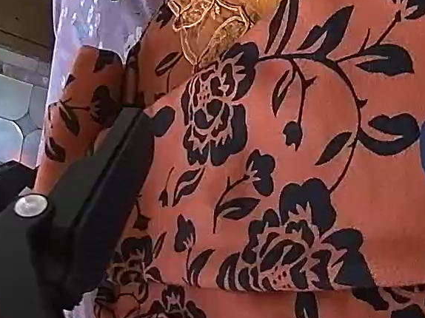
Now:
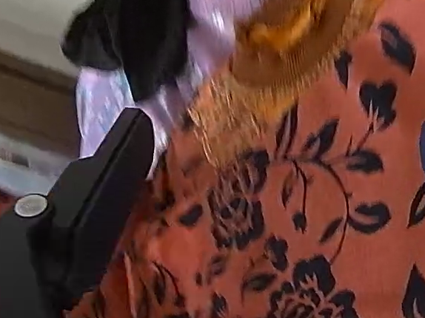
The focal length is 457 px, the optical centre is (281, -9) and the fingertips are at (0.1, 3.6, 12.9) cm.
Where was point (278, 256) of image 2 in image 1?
[262, 176]
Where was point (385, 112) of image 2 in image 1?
out of view
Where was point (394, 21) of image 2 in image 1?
out of view
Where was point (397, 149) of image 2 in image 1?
out of view
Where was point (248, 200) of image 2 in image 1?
[229, 104]
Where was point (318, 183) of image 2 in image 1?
[320, 85]
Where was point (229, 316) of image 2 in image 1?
[197, 246]
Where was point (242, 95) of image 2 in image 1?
out of view
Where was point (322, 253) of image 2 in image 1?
[320, 177]
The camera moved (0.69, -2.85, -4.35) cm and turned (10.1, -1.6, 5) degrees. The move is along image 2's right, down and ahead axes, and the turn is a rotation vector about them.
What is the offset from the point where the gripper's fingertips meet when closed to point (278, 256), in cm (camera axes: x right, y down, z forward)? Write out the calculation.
Match in image 1: (262, 176)
Lens distortion: too large to triangulate
Estimated depth: about 20.9 cm
Right of the camera: about -0.2 cm
Down from the camera: about 13.8 cm
Offset = (right, down, depth) - fingertips = (-0.2, 13.8, 20.9) - (0.1, 3.6, 12.9) = (-0.3, 10.2, 8.0) cm
Is that point where the fingertips would close? no
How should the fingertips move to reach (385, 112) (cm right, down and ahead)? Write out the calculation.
Match in image 1: out of view, so can't triangulate
Estimated depth: about 18.9 cm
Right of the camera: about 4.5 cm
Down from the camera: about 5.2 cm
Offset = (right, down, depth) - fingertips = (4.5, 5.2, 18.9) - (0.1, 3.6, 12.9) = (4.4, 1.6, 6.0) cm
Is that point where the fingertips would close? no
